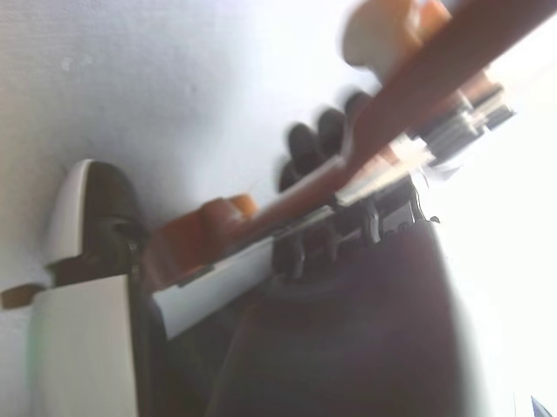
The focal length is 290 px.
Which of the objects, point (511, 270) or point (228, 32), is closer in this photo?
point (228, 32)

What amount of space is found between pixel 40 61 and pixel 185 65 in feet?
0.201

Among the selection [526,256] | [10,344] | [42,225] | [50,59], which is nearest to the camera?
[50,59]

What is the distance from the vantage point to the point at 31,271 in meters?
0.193

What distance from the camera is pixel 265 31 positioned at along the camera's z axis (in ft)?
0.562

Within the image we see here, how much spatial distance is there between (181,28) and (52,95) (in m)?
0.063

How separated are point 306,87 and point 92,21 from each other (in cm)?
15.2

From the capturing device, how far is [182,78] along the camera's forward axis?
0.161 meters

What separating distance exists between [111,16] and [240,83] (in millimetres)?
79

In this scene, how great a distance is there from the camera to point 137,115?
0.523ft

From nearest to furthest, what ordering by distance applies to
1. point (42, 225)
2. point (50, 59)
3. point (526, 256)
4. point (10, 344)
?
point (50, 59) < point (42, 225) < point (10, 344) < point (526, 256)

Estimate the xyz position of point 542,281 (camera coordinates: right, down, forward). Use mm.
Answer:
(338, 93, 338)

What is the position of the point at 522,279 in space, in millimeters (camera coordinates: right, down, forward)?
(320, 93, 349)

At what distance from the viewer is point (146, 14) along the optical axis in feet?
0.422

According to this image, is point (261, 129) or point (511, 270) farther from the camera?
point (511, 270)

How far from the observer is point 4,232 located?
0.522 ft

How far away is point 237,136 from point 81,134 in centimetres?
10.2

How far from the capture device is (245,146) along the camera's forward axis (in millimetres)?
240

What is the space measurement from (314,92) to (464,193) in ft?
0.782

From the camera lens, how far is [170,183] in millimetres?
215

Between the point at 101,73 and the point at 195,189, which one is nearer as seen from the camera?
the point at 101,73

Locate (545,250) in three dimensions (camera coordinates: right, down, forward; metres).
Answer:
(0.326, 0.051, 0.324)

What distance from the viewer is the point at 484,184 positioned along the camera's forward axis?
1.080 ft
